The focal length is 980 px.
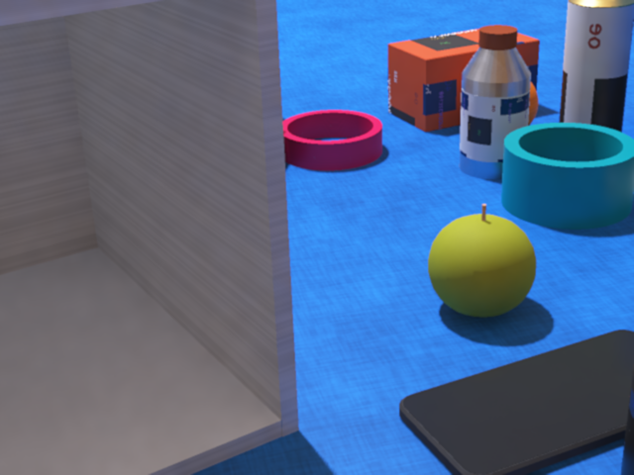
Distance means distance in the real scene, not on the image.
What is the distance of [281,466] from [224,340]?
0.084 meters

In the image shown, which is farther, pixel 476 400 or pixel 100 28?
pixel 100 28

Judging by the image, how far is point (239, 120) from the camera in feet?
1.459

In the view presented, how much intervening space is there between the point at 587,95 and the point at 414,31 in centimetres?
48.7

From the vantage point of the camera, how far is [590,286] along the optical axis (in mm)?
629

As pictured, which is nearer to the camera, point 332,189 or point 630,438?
point 630,438

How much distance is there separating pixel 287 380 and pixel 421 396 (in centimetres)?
7.5

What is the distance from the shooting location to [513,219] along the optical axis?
2.384 feet

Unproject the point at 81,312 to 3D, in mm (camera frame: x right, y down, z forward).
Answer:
(-145, 46, 602)

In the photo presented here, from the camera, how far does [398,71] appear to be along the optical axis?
925mm

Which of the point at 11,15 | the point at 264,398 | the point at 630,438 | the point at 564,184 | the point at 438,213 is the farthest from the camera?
the point at 438,213

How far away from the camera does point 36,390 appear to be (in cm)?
52.6

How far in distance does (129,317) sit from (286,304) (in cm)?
16.1

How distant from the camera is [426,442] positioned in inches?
19.06

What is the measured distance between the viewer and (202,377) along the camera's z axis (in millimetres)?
532

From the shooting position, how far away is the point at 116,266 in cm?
65.7

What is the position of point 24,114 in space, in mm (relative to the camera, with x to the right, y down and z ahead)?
(-186, -79, 623)
